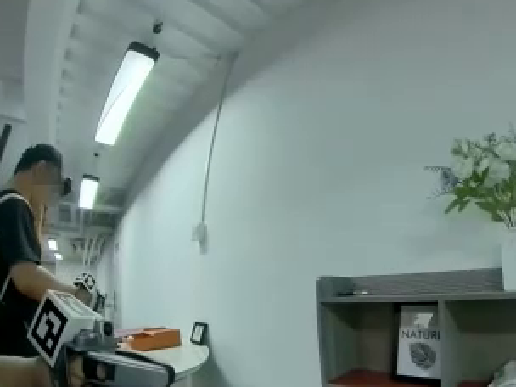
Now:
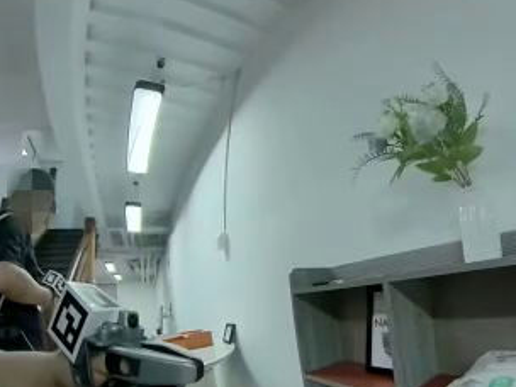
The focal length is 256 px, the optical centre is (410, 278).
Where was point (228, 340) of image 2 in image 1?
[198, 341]
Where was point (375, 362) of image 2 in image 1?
[401, 370]
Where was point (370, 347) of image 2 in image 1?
[396, 356]
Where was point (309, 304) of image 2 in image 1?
[332, 313]
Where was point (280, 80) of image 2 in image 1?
[293, 74]
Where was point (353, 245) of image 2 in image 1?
[378, 258]
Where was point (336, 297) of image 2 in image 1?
[359, 308]
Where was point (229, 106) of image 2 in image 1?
[220, 88]
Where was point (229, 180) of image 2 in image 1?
[214, 168]
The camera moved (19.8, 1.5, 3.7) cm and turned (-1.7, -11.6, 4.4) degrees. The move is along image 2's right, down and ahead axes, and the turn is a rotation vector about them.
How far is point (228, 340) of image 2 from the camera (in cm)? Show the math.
Same point in image 1: (198, 341)
Lens distortion: too large to triangulate
Depth ≈ 123.9 cm
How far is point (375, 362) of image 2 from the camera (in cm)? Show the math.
Same point in image 1: (401, 370)
Lens distortion: small
Corrected for the turn = (401, 370) rotated by (1.7, 11.6, -4.4) degrees = (460, 361)
Disparity in x = 460 − 375 = 85 px
Pixels from centre = 460 − 410 = 50 px
Depth = (focal length × move right − pixels from centre × move ahead) ÷ disparity = (256 × 19.8 − 50 × 3.7) ÷ 85 = (5068.8 − 185) ÷ 85 = 4883.8 ÷ 85 = 57.5 cm
